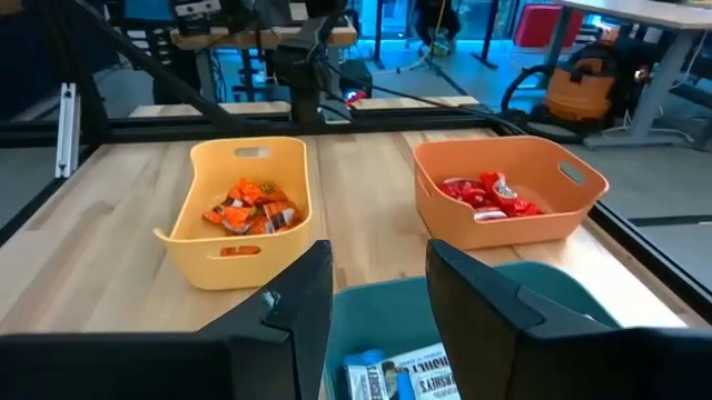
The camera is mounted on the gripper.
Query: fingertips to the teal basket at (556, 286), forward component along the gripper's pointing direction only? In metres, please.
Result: 0.148
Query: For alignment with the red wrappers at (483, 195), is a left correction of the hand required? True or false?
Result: false
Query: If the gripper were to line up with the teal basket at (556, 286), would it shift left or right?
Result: right
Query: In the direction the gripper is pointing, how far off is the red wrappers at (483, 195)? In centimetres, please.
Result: 34.3
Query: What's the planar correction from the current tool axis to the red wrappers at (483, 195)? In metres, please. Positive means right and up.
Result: [0.155, -0.104]
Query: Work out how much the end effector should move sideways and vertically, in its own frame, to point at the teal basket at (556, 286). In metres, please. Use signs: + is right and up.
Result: [0.150, -0.110]
